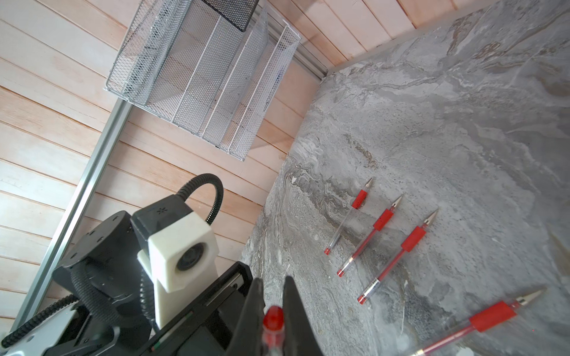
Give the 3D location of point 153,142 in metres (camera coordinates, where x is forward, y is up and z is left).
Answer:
(0.541, 0.083, 0.327)

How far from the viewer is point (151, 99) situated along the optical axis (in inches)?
18.34

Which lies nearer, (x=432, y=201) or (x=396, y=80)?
(x=432, y=201)

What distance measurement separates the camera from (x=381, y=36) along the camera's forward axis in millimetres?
444

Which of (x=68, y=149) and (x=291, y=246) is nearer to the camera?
(x=291, y=246)

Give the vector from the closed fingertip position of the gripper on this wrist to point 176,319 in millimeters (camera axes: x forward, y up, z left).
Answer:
(24, -30, 59)

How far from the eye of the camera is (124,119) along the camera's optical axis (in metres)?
0.495

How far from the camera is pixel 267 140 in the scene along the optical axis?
63.8 centimetres

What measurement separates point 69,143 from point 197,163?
29.4cm

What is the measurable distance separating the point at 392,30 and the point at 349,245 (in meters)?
0.420

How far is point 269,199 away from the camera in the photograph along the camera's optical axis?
2.003ft

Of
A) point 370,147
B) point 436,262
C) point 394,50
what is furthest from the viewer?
point 394,50

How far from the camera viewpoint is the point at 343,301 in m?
0.280

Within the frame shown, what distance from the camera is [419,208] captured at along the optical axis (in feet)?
0.795

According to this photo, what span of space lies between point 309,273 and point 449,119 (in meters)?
0.298

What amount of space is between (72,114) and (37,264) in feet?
1.193

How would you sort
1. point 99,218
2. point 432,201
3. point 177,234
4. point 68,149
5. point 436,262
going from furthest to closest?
1. point 99,218
2. point 68,149
3. point 432,201
4. point 436,262
5. point 177,234

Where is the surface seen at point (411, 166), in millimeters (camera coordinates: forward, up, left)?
(269, 11, -188)

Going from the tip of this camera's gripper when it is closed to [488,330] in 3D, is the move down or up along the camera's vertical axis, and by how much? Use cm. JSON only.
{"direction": "down", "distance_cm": 6.7}

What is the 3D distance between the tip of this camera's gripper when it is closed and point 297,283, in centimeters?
31.1

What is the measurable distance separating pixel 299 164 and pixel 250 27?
357 millimetres

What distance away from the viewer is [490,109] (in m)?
0.218

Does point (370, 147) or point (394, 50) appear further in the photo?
point (394, 50)

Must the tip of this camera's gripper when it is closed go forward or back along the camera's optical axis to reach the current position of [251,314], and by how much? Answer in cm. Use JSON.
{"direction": "back", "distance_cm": 2.5}

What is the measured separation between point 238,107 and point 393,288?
48.7 centimetres

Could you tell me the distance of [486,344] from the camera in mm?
161

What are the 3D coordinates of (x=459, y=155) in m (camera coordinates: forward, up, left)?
(0.227, 0.021, -0.213)
